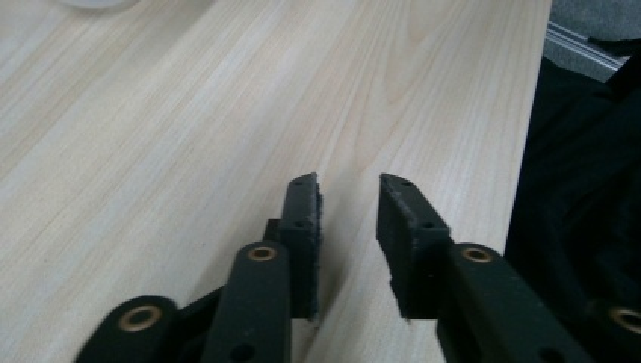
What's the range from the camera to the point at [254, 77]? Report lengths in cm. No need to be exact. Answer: I'd say 15 centimeters.
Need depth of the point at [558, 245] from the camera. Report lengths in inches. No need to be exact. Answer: Estimated at 8 inches.
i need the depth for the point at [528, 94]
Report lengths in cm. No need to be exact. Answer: Approximately 17 centimeters.
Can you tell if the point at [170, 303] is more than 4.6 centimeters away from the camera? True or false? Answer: True
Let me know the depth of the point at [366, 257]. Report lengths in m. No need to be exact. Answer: 0.13 meters from the camera.
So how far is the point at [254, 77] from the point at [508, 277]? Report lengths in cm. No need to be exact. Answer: About 13 centimeters apart.
